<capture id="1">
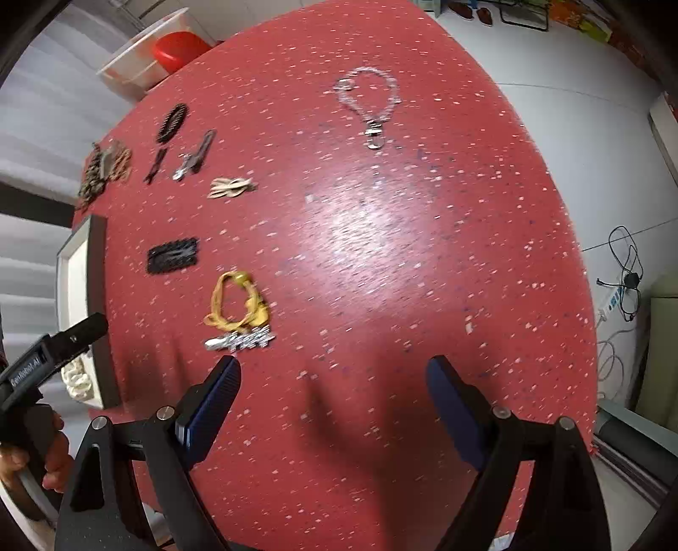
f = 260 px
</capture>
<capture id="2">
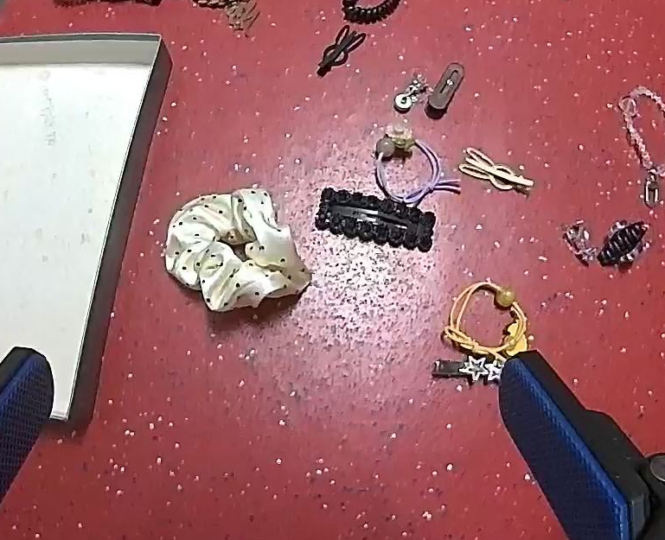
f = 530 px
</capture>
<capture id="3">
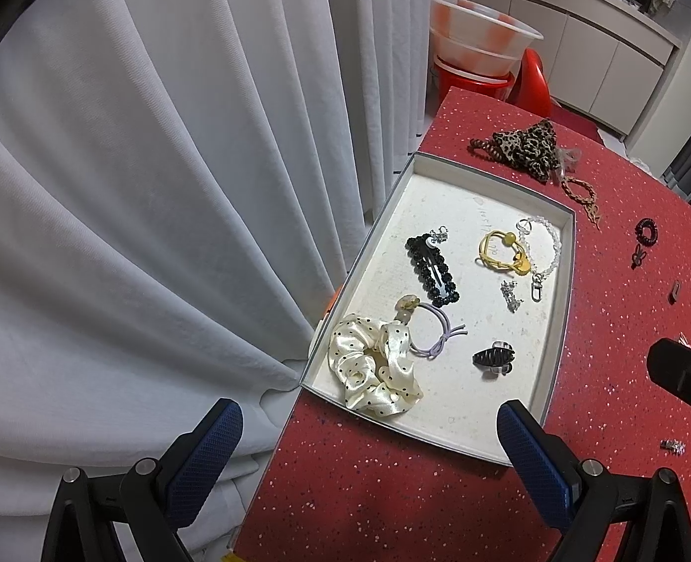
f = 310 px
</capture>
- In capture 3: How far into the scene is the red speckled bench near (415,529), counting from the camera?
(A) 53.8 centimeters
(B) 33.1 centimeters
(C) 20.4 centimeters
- C
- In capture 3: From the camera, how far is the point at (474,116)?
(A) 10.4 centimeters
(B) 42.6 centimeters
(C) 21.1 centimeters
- B
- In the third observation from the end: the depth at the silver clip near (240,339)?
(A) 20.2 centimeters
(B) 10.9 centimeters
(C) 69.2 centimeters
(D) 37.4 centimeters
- A
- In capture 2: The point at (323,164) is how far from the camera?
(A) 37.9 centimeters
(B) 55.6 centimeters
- A
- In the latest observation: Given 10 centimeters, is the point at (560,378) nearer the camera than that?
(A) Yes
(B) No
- B
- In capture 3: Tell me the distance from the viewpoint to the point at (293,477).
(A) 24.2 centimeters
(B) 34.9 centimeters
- A
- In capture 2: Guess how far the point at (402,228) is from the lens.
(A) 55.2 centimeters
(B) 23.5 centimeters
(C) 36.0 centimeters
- C
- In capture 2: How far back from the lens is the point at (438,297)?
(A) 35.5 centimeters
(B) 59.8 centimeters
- A
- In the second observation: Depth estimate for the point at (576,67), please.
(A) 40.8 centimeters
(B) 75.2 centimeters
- A
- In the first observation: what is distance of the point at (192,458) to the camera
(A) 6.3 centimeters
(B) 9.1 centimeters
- A
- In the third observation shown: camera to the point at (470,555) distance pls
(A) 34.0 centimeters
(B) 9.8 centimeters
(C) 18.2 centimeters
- C
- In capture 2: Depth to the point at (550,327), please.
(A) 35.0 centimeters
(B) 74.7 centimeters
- A
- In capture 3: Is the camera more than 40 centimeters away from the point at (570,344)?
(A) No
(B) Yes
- A
